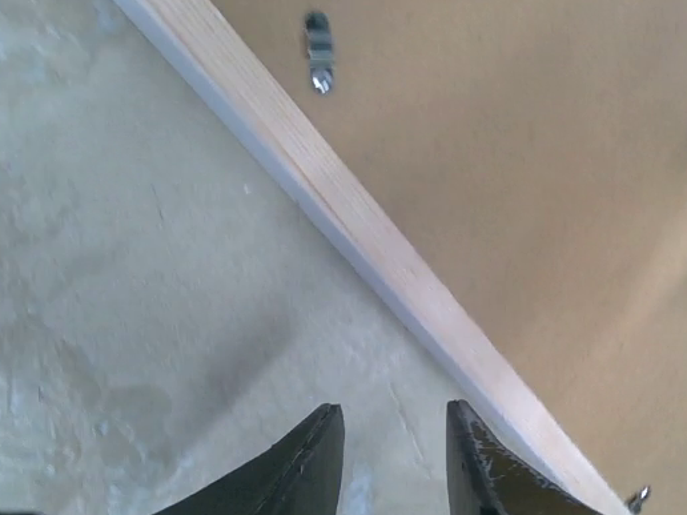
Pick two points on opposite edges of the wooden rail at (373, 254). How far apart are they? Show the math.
Real size ≈ 2.0 cm
Edges: (355, 271), (400, 232)
Size in the image = √((400 − 355)² + (271 − 232)²) = 60 px
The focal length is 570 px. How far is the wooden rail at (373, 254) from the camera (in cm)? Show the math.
Distance = focal length × real size / size in the image = 570 × 2.0 / 60 = 19.0 cm
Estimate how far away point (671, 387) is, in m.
0.268
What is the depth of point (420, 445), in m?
0.219
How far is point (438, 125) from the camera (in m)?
0.198
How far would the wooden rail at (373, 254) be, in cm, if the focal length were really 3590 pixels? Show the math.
Distance = focal length × real size / size in the image = 3590 × 2.0 / 60 = 119.7 cm
